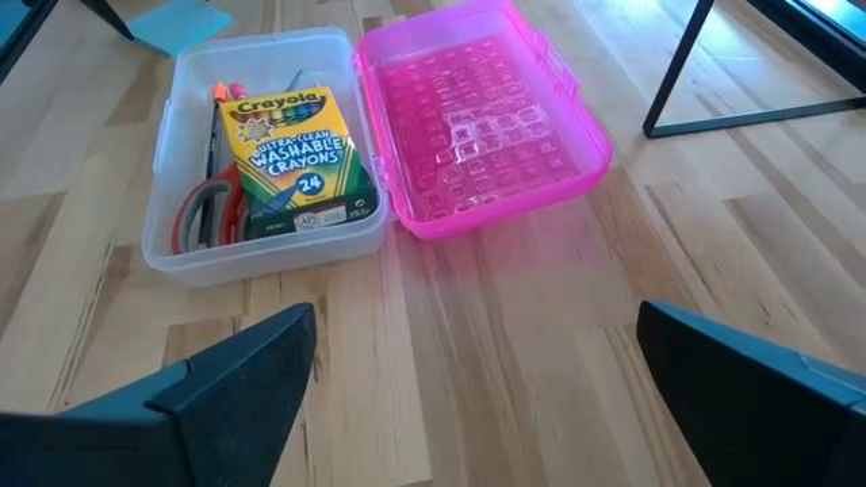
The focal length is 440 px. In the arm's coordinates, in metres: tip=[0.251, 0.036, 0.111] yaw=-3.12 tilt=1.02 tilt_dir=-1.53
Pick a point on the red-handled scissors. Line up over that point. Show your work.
Red-handled scissors: at (230, 214)
Where the gripper would land: (469, 447)
Error right in the picture: about -0.142 m
Error up in the picture: about 0.126 m
Picture right, in the arm's axes = (cos(yaw), sin(yaw)) = (cos(-3.12), sin(-3.12)) = (-1.000, -0.022)
Picture up, in the arm's axes = (-sin(yaw), cos(yaw)) = (0.022, -1.000)
Move = error right * picture right + error up * picture up = -0.142 * (-1.000, -0.022) + 0.126 * (0.022, -1.000) = (0.145, -0.123) m
Goal = tip + move = (0.251, 0.036) + (0.145, -0.123) = (0.396, -0.087) m
Distance to move = sqrt(0.145^2 + (-0.123)^2) = 0.190 m
Lined up before the move (within 0.02 m)? 0.190 >= 0.02, so no
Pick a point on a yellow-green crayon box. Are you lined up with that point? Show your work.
Yellow-green crayon box: at (307, 183)
Where the gripper would land: (469, 447)
Error right in the picture: about -0.089 m
Error up in the picture: about 0.129 m
Picture right, in the arm's axes = (cos(yaw), sin(yaw)) = (cos(-3.12), sin(-3.12)) = (-1.000, -0.022)
Picture up, in the arm's axes = (-sin(yaw), cos(yaw)) = (0.022, -1.000)
Move = error right * picture right + error up * picture up = -0.089 * (-1.000, -0.022) + 0.129 * (0.022, -1.000) = (0.092, -0.127) m
Goal = tip + move = (0.251, 0.036) + (0.092, -0.127) = (0.343, -0.091) m
Distance to move = sqrt(0.092^2 + (-0.127)^2) = 0.157 m
Lined up (within 0.02 m)? 0.157 >= 0.02, so no
